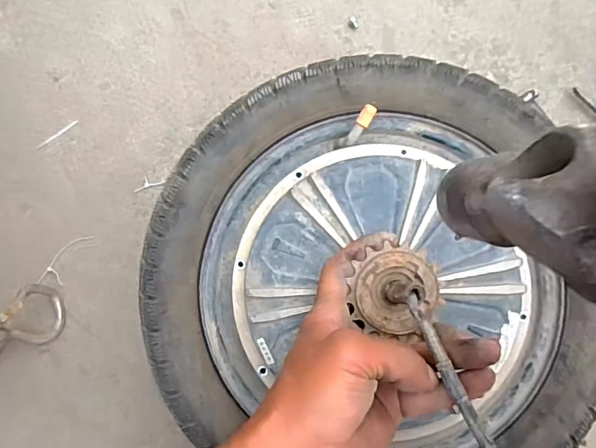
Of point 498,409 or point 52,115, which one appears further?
point 52,115

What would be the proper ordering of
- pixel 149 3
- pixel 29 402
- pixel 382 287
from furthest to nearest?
pixel 149 3
pixel 29 402
pixel 382 287

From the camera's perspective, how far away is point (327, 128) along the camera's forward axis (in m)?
0.384

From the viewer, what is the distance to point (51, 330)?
0.529 meters

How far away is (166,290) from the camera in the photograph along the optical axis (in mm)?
354

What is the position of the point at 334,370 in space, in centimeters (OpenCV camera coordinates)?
(1.8, 7.3, 23.9)

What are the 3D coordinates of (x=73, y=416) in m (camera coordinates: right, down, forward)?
(-0.257, 0.220, 0.517)

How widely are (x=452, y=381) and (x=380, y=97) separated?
0.704 feet

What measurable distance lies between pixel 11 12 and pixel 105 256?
1.070 feet

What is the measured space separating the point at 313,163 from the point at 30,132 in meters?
0.386

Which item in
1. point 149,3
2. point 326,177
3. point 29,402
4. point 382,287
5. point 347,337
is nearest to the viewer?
point 347,337

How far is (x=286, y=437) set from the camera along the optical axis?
0.772 feet

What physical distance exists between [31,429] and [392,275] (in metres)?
0.457

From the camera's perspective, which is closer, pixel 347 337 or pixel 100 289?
pixel 347 337

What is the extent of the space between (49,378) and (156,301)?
0.275m

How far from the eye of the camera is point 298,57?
0.560 m

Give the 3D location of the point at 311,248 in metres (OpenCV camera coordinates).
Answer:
(0.009, 0.018, 0.349)

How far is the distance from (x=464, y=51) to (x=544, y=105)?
101mm

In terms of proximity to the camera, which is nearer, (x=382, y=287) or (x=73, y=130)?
(x=382, y=287)

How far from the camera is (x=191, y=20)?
0.564 m

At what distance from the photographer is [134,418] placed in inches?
20.31

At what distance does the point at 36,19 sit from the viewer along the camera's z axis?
1.876 feet

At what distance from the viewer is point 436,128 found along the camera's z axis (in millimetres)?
389
